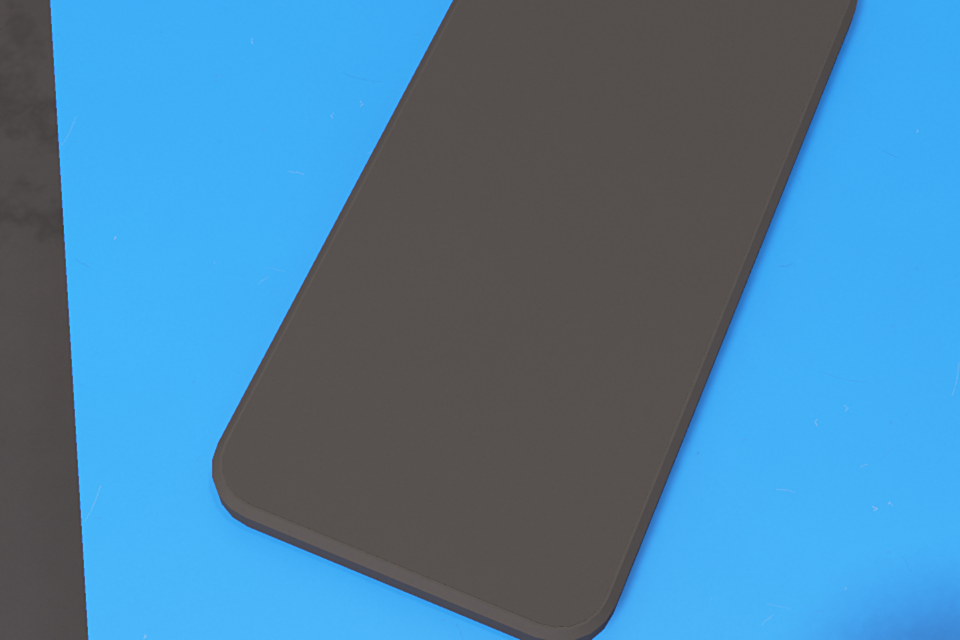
Operator: What is the distance between the camera and the surface at (120, 455), in mm? A rough figure will do. Leave out the unit.
Robot: 312
Operator: Give me the range from the camera to the surface at (131, 308). In mm, please. A rough figure will do. Leave out the unit.
Robot: 325
Operator: Camera-to-surface at (618, 456) range, in mm? A rough figure will do. Leave out the unit.
Robot: 303
Operator: Out of the surface at (81, 497) and the surface at (59, 193), which one is the farther away?
Robot: surface at (59, 193)
Operator: How far does the camera sit from the surface at (588, 50), in mm? A rough figure will do. Leave out the unit.
Robot: 341
Operator: How far from the surface at (59, 193) is the surface at (131, 308), in mm? A rough figure will do. Leave out the unit.
Robot: 553
